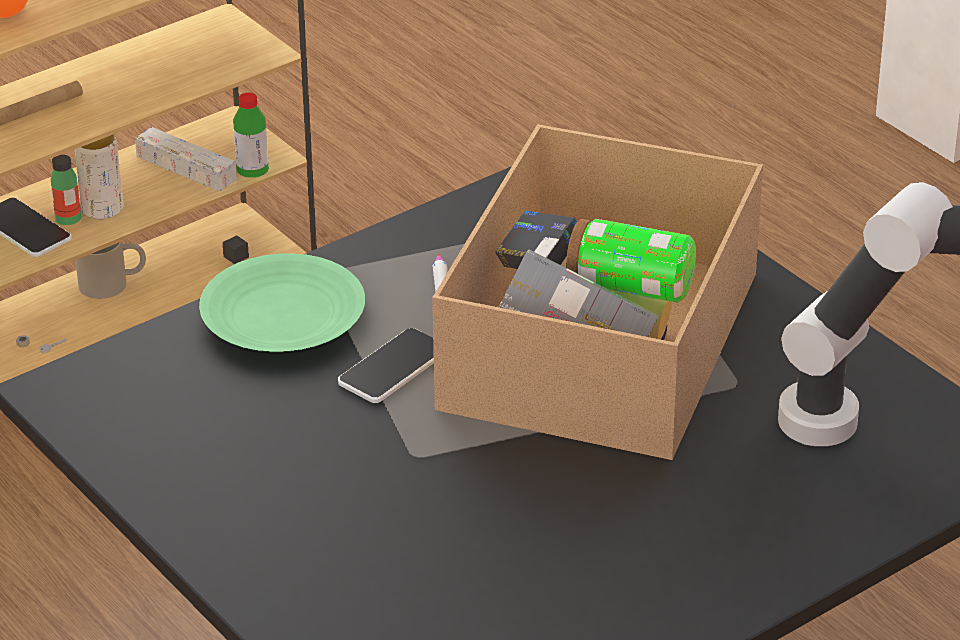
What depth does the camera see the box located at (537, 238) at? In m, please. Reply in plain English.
I'd say 3.29m.

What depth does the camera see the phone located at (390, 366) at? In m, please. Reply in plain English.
I'd say 3.33m.

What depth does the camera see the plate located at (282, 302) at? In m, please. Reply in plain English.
I'd say 3.44m.

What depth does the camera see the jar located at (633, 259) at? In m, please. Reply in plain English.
I'd say 3.21m.

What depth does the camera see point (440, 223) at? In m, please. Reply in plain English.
I'd say 3.59m.

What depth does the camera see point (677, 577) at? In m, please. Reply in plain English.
I'd say 3.03m.

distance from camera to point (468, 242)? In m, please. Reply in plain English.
It's 3.26m away.

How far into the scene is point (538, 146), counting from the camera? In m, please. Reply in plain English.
Somewhere near 3.47m.

